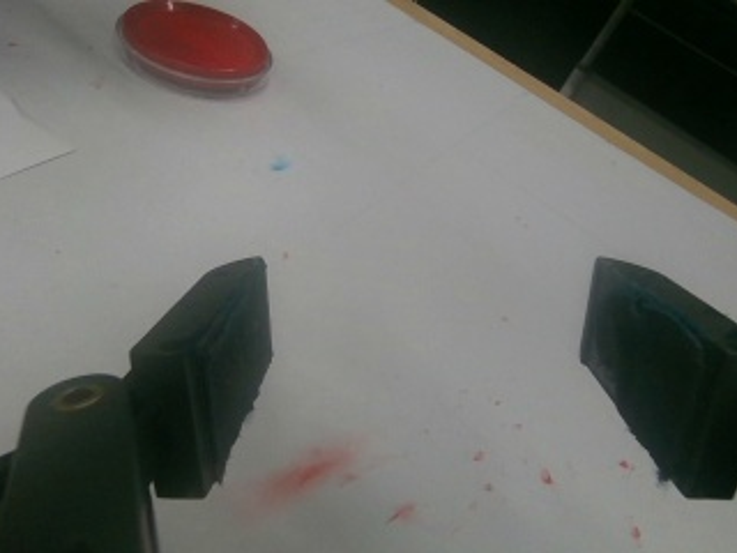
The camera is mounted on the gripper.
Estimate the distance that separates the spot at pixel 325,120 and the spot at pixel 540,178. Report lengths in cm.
It's about 14.4 cm.
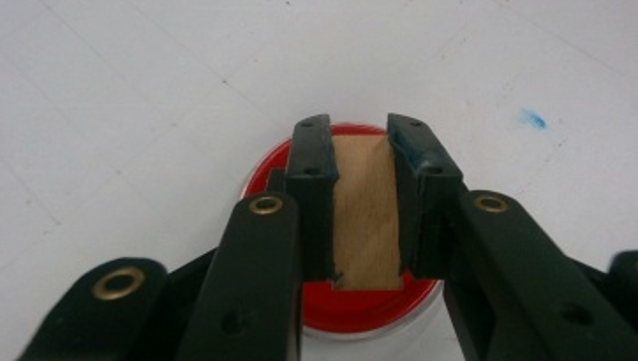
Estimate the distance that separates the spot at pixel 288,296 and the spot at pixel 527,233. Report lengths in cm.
It's about 4.5 cm.
